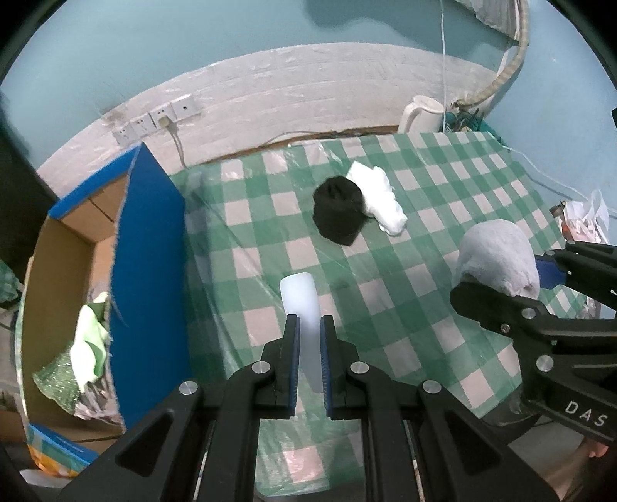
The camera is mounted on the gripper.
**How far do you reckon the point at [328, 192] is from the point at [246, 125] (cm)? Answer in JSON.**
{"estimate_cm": 67.8}

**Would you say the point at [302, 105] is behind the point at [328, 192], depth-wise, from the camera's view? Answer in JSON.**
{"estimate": true}

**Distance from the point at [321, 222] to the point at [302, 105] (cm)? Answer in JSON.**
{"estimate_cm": 68.2}

